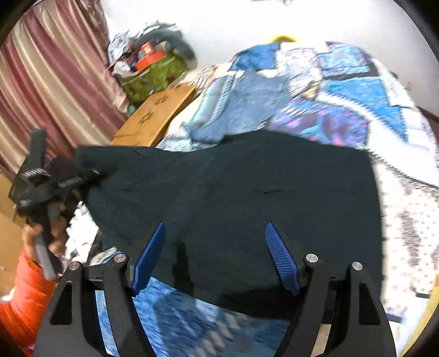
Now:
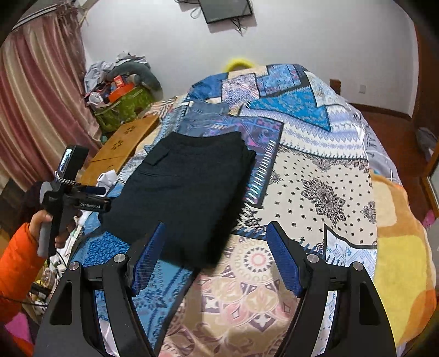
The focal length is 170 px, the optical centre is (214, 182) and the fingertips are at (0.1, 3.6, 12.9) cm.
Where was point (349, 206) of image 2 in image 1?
[423, 247]
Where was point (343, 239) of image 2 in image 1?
[413, 288]
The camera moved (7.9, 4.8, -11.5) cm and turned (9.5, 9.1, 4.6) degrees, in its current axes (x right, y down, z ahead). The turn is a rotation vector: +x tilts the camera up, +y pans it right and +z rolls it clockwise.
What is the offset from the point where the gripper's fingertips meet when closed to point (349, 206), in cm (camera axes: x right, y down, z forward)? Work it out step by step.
Same point in image 1: (423, 247)
Lens distortion: too large to triangulate
Estimated depth ≈ 23.0 cm
Right of the camera ≈ 24.2 cm
Down from the camera ≈ 4.4 cm
From the fingertips = (right, down, depth) − fingertips = (24.2, 4.4, 23.0) − (0.1, 3.6, 12.9) = (24.1, 0.8, 10.1) cm
If I closed now, would that point be between the fingertips? no
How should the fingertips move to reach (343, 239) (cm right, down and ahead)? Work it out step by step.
Same point in image 1: (413, 288)
Lens distortion: too large to triangulate
Estimated depth ≈ 18.8 cm
Right of the camera ≈ 19.4 cm
Down from the camera ≈ 8.6 cm
From the fingertips = (right, down, depth) − fingertips = (19.4, 8.6, 18.8) − (0.1, 3.6, 12.9) = (19.3, 5.0, 5.9) cm
If I closed now, would that point be between the fingertips? no
